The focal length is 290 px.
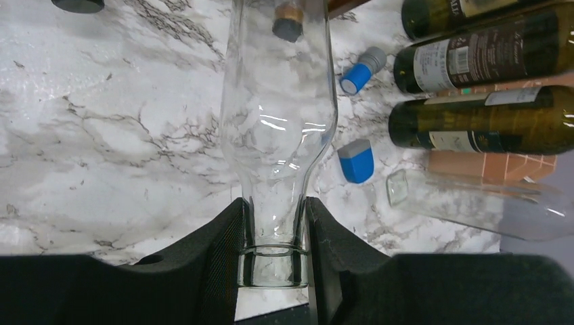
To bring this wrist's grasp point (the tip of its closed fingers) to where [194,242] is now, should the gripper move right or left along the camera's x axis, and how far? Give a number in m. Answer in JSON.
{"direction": "left", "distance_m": 0.021}

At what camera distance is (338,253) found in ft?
0.259

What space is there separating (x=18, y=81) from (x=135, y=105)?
0.076 metres

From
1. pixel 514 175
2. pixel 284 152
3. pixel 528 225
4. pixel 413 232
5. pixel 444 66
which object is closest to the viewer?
pixel 284 152

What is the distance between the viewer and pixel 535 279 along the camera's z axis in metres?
0.033

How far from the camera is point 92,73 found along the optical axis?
0.768 ft

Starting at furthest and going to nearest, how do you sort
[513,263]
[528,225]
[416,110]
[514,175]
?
[514,175], [416,110], [528,225], [513,263]

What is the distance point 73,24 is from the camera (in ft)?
0.736

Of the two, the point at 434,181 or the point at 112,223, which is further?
the point at 434,181

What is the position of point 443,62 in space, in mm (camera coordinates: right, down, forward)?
(195, -131, 369)

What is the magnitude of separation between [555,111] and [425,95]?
19.6cm

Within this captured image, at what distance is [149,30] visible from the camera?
10.00 inches

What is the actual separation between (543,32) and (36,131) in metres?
0.462

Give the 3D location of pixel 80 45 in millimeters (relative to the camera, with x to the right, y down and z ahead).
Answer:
(-165, -95, 228)

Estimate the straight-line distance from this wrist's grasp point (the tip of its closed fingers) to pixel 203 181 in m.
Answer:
0.164

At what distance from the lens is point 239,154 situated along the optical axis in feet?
0.453

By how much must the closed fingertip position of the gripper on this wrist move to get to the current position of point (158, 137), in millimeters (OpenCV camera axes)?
(-113, -45, 116)

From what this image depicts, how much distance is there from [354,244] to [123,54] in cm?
25.3

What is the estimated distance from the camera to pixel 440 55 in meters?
0.371

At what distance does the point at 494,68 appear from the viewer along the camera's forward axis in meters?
0.328

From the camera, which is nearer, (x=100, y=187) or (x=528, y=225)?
(x=100, y=187)

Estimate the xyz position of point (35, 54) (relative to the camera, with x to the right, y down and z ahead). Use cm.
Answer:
(-18.8, -8.2, 21.4)

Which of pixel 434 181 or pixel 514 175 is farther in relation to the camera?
pixel 514 175

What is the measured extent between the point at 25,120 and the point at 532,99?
0.452 meters

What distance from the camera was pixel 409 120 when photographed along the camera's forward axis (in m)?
0.411

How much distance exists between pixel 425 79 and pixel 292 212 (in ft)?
1.152

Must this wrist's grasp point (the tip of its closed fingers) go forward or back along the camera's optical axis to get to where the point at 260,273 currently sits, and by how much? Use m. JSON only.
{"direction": "back", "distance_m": 0.029}
